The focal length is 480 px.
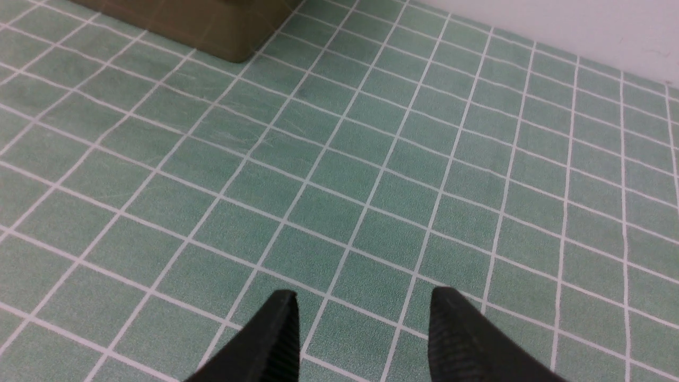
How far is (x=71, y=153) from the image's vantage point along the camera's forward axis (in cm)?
33.0

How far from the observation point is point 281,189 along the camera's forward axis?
0.341 meters

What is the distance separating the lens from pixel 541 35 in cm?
51.9

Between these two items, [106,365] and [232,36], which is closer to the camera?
[106,365]

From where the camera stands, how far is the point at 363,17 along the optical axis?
495 mm

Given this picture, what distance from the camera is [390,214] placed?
34.4 centimetres

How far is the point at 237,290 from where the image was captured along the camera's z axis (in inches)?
11.38

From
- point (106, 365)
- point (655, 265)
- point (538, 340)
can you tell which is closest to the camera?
point (106, 365)

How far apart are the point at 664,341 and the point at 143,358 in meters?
0.324

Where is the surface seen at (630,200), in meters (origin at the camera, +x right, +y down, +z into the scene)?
(0.230, 0.000, 0.396)

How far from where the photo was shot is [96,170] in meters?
0.325

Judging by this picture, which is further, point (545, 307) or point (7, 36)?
point (7, 36)

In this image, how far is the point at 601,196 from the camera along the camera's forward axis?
0.393m

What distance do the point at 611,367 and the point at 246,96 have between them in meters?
0.324

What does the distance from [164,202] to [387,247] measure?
15.1 cm

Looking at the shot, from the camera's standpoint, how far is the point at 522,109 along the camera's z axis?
44.6 cm

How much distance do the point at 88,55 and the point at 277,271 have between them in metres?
0.247

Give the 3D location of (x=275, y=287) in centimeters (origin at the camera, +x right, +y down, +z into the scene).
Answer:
(-4.5, 5.4, 29.4)

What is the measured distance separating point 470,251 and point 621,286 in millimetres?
111

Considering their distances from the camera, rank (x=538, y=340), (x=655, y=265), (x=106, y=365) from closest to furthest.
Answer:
(x=106, y=365)
(x=538, y=340)
(x=655, y=265)

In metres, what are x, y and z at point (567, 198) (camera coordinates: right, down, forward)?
(0.173, -0.001, 0.384)

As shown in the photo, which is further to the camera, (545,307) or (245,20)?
(245,20)

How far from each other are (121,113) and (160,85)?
41mm
